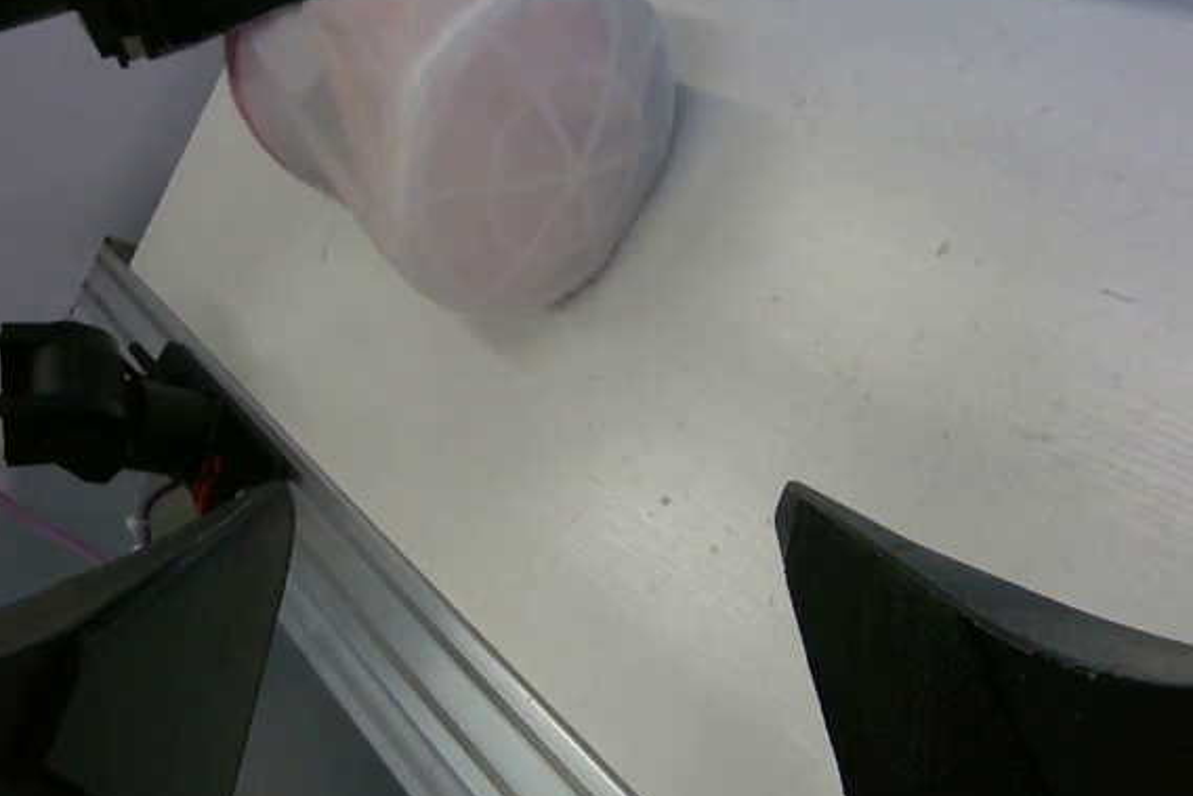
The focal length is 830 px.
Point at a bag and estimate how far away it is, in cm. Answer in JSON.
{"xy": [471, 91], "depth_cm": 33.1}
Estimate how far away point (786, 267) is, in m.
0.371
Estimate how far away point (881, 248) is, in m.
0.347
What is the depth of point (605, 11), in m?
0.350
